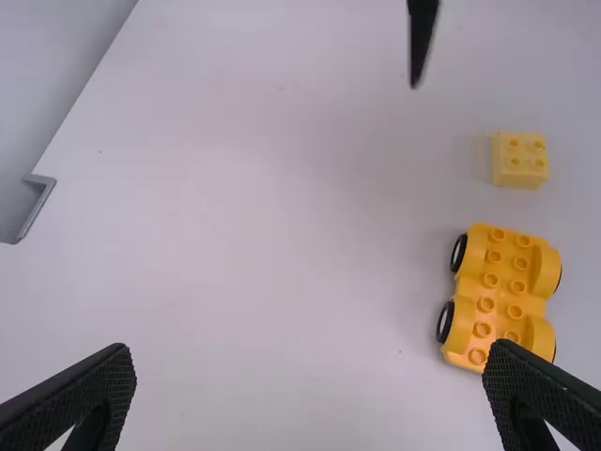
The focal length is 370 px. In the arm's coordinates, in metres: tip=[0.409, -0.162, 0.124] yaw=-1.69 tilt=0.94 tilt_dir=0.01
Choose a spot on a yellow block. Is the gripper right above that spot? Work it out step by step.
Yellow block: at (520, 162)
Going straight down, the gripper lands at: (351, 392)
Error right in the picture ≈ 0.133 m
Error up in the picture ≈ 0.151 m
Picture right, in the arm's axes = (cos(yaw), sin(yaw)) = (cos(-1.69), sin(-1.69)) = (-0.119, -0.993)
Picture up, in the arm's axes = (-sin(yaw), cos(yaw)) = (0.993, -0.119)
Move = error right × picture right + error up × picture up = 0.133 × (-0.119, -0.993) + 0.151 × (0.993, -0.119) = (0.134, -0.150) m
New position = tip + move = (0.409, -0.162) + (0.134, -0.150) = (0.543, -0.312) m
Length of the move = √(0.134² + (-0.150)²) = 0.201 m
Lined up (within 0.02 m)? 0.201 ≥ 0.02, so no
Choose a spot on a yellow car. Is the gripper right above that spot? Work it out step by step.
Yellow car: at (497, 290)
Going straight down, the gripper lands at: (351, 392)
Error right in the picture ≈ 0.096 m
Error up in the picture ≈ 0.057 m
Picture right, in the arm's axes = (cos(yaw), sin(yaw)) = (cos(-1.69), sin(-1.69)) = (-0.119, -0.993)
Picture up, in the arm's axes = (-sin(yaw), cos(yaw)) = (0.993, -0.119)
Move = error right × picture right + error up × picture up = 0.096 × (-0.119, -0.993) + 0.057 × (0.993, -0.119) = (0.045, -0.102) m
New position = tip + move = (0.409, -0.162) + (0.045, -0.102) = (0.454, -0.264) m
Length of the move = √(0.045² + (-0.102)²) = 0.111 m
Lined up (within 0.02 m)? 0.111 ≥ 0.02, so no
